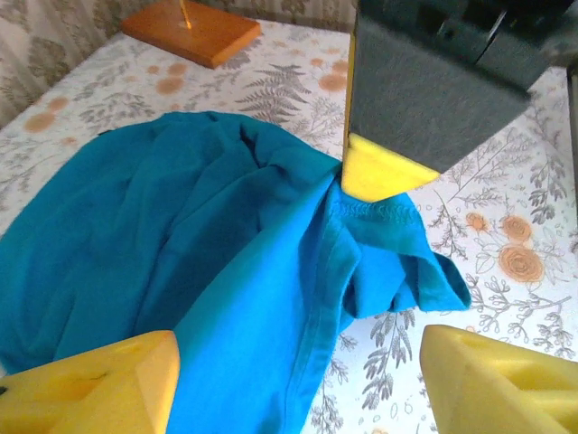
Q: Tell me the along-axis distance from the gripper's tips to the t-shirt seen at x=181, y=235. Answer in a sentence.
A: That'd be 0.211 m.
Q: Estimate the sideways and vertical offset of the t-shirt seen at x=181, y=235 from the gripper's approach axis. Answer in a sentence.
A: Shift 0.104 m left and 0.082 m down.
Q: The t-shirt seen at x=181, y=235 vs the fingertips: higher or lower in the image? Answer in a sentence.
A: In the image, the t-shirt seen at x=181, y=235 appears higher than the fingertips.
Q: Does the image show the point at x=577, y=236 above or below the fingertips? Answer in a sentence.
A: In the image, the point at x=577, y=236 is above the fingertips.
